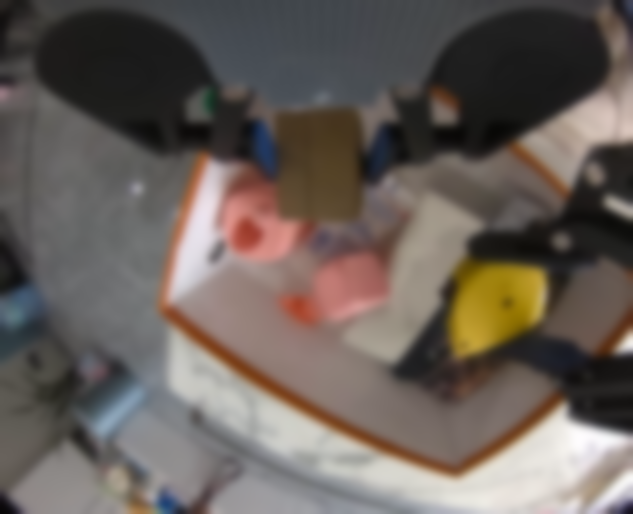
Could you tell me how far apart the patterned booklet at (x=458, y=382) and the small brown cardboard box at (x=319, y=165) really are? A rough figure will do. About 0.25 m.
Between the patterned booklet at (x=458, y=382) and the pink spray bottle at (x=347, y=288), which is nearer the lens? The pink spray bottle.
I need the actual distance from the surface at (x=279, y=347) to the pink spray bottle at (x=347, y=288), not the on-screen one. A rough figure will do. About 0.08 m.
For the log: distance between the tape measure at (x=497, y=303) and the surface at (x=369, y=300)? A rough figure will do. About 0.10 m.
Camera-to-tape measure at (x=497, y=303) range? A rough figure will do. About 0.12 m.
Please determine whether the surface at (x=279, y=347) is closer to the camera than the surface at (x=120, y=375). Yes.
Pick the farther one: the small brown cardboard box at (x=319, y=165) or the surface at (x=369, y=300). The surface at (x=369, y=300).
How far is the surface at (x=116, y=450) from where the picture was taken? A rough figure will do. About 1.03 m.
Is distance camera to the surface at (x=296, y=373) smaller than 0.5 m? Yes.
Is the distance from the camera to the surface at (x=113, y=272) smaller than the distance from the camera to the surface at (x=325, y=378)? No.
